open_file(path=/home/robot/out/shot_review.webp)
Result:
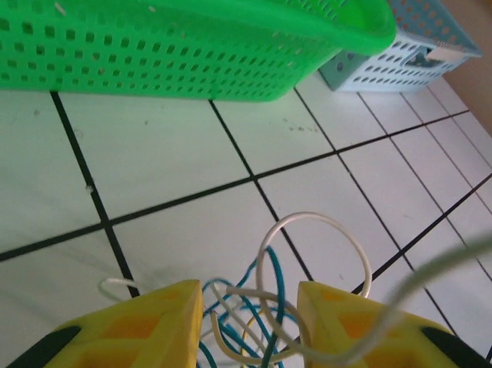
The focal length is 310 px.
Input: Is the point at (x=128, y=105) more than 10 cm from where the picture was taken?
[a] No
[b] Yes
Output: [b] Yes
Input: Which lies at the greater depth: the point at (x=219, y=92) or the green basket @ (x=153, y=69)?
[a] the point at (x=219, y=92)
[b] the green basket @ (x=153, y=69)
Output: [a] the point at (x=219, y=92)
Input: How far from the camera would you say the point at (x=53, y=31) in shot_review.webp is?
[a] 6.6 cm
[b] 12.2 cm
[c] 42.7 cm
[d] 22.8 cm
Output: [b] 12.2 cm
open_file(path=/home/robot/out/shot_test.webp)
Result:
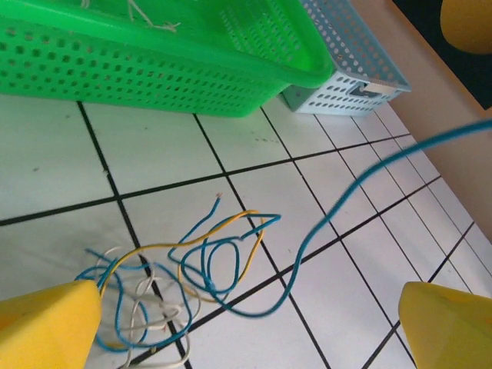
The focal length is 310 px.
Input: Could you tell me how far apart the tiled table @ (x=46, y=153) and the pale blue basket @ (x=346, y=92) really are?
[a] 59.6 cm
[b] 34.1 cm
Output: [b] 34.1 cm
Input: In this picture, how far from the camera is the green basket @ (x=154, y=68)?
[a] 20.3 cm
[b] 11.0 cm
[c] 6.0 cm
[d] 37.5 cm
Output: [a] 20.3 cm
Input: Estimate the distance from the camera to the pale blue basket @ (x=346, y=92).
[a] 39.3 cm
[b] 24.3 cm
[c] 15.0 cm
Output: [a] 39.3 cm
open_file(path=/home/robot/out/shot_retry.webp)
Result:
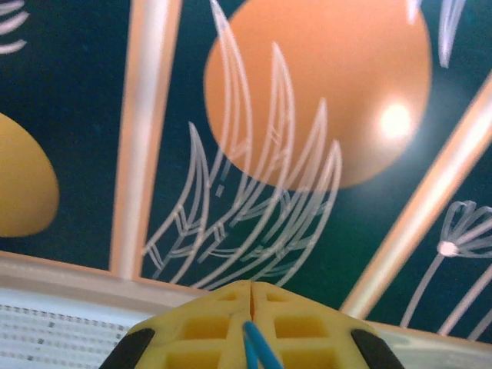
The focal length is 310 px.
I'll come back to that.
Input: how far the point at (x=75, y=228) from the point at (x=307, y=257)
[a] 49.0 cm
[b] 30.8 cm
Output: [b] 30.8 cm
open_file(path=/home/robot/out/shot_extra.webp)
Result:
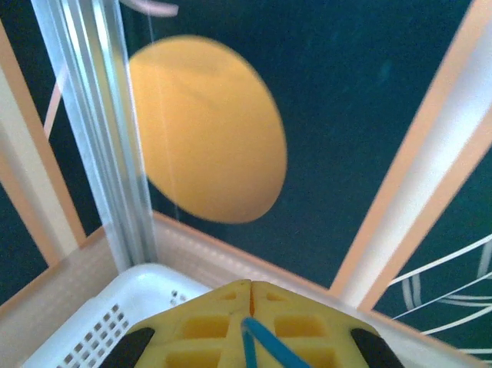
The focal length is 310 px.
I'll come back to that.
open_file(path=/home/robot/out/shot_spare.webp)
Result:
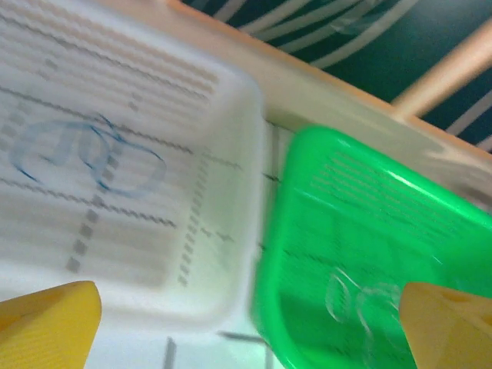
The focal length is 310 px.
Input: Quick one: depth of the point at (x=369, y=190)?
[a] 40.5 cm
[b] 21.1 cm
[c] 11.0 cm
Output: [a] 40.5 cm
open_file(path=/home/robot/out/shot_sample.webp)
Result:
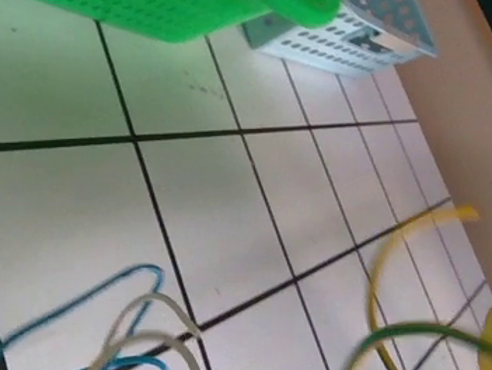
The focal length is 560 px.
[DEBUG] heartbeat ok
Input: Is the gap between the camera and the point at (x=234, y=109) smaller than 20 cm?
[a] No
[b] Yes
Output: [a] No
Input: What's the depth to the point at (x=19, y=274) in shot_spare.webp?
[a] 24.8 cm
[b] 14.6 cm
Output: [a] 24.8 cm
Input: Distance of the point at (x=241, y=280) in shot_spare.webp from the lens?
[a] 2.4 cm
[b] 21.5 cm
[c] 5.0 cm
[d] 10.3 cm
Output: [b] 21.5 cm
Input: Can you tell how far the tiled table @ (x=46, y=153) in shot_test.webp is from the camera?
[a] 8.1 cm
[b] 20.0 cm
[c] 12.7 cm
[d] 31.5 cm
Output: [b] 20.0 cm
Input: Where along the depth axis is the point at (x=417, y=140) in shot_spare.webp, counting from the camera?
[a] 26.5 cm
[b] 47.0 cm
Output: [b] 47.0 cm
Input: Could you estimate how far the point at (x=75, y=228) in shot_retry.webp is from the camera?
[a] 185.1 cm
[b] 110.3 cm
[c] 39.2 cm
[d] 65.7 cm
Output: [c] 39.2 cm
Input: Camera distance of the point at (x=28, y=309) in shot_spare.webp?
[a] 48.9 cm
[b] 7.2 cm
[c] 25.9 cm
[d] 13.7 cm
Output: [b] 7.2 cm
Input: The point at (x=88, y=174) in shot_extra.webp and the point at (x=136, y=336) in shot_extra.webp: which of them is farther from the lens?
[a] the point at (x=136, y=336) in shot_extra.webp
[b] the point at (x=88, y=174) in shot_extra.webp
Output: [b] the point at (x=88, y=174) in shot_extra.webp
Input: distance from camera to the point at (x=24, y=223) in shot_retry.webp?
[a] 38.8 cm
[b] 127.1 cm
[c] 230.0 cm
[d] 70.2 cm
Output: [a] 38.8 cm
